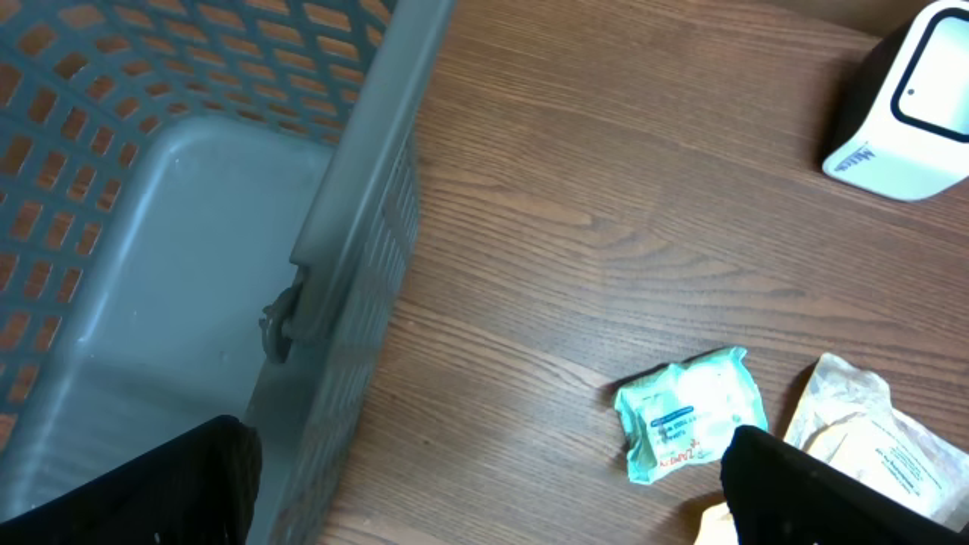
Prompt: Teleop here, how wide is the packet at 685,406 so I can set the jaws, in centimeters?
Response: 7.5 cm

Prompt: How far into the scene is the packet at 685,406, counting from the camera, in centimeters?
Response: 36.6 cm

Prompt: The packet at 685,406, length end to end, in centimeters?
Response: 10.6 cm

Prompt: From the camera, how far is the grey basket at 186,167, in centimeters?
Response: 39.9 cm

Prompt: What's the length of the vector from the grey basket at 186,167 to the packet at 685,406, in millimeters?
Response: 436 mm

